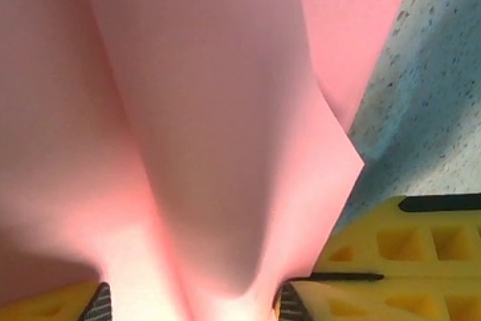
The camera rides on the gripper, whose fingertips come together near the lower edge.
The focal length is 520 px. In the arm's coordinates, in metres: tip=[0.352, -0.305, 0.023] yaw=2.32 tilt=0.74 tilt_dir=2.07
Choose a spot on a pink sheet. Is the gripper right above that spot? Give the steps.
Pink sheet: pixel (77, 93)
Spot straight below the gripper: (161, 273)
Offset right in the image ≈ -0.011 m
Offset up in the image ≈ 0.046 m
Image right, in the arm's axes = (cos(yaw), sin(yaw)) = (cos(2.32), sin(2.32)) = (-0.681, 0.732)
Image up, in the arm's axes = (-sin(yaw), cos(yaw)) = (-0.732, -0.681)
Move = offset right × image right + offset up × image up = -0.011 × (-0.681, 0.732) + 0.046 × (-0.732, -0.681) = (-0.026, -0.039) m
Goal = tip + move = (0.352, -0.305) + (-0.026, -0.039) = (0.326, -0.344) m
Length of the move = √((-0.026)² + (-0.039)²) = 0.047 m
Lined up (within 0.02 m)? 0.047 ≥ 0.02, so no
